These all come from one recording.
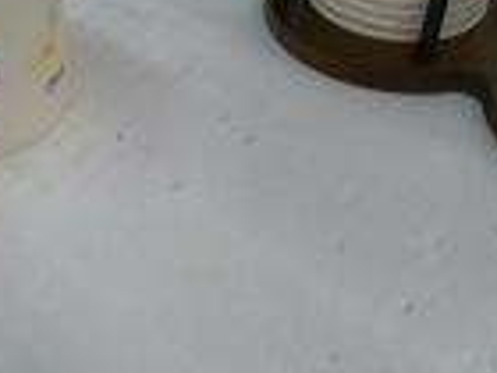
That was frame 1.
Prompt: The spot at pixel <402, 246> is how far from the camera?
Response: Estimated at 23.3 cm.

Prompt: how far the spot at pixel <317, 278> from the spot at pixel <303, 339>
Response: Roughly 2.1 cm.

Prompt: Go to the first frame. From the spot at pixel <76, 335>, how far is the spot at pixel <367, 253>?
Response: It's about 8.6 cm.

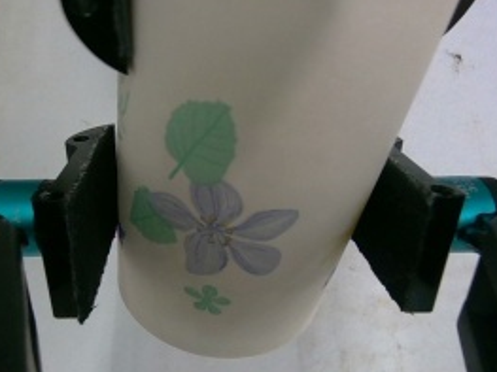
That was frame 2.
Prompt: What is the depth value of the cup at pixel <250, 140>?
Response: I'd estimate 6.8 cm.

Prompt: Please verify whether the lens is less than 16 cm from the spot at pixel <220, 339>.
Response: yes

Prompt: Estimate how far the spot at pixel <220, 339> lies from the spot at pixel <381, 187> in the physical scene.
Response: roughly 4.8 cm

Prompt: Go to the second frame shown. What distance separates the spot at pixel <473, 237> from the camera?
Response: It's about 7.9 cm away.

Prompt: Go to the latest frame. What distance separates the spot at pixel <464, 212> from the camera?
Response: About 7.9 cm from the camera.

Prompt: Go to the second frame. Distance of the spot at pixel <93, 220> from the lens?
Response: Looks like 7.9 cm.

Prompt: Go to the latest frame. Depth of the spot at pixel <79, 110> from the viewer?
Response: Depth: 18.4 cm.

